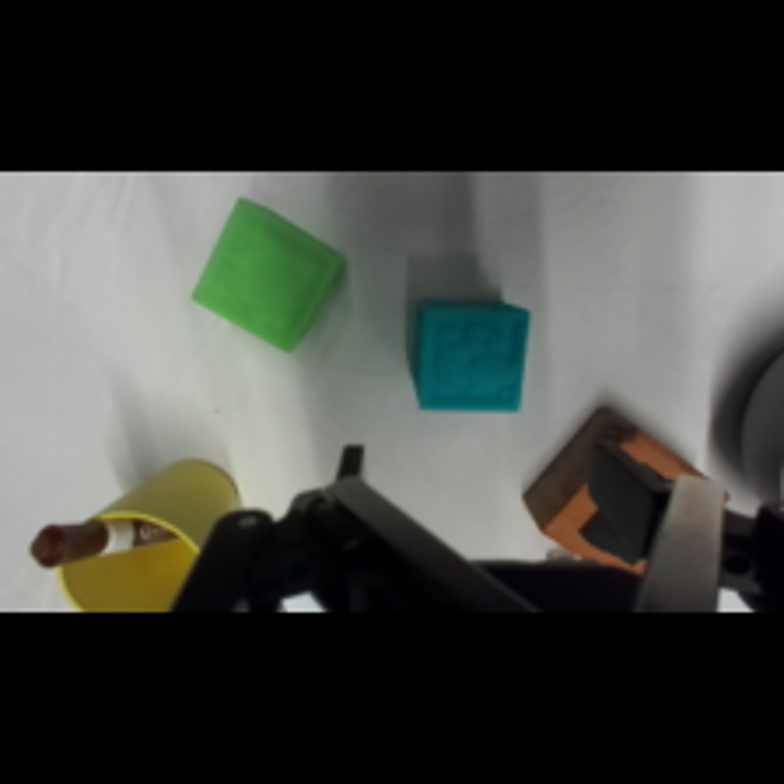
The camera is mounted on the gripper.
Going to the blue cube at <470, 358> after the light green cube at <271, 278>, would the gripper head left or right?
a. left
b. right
b. right
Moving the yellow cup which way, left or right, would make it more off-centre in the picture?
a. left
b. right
a. left
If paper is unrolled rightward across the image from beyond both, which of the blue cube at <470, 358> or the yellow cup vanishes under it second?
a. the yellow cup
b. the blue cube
b. the blue cube
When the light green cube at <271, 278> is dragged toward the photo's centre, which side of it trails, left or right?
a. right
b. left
b. left
